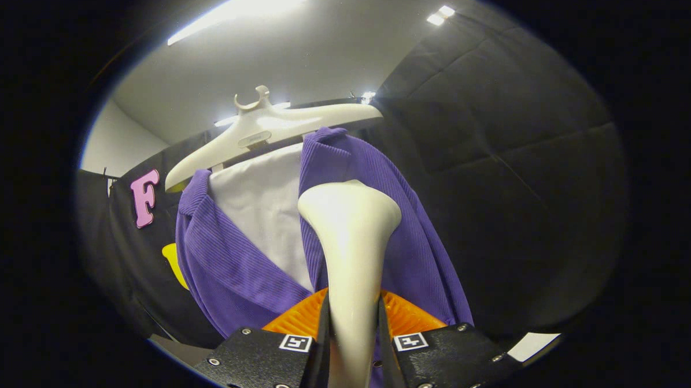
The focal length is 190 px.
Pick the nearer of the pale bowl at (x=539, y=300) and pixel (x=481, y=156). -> No pale bowl in this image.
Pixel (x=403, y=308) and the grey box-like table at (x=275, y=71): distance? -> No grey box-like table in this image.
